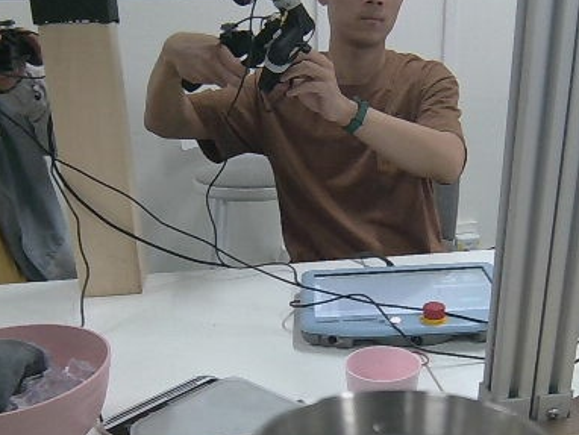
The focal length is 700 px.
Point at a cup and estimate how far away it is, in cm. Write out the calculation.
Location: (378, 367)
Opposite edges: (346, 369), (420, 369)
Apparent size = 420 - 346 = 74 px
True size ≈ 7.4 cm
Distance = focal length · true size / apparent size = 700 · 7.4 / 74 = 70.0 cm
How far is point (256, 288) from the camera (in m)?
1.12
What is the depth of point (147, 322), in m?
1.00
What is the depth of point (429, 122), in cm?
132.7
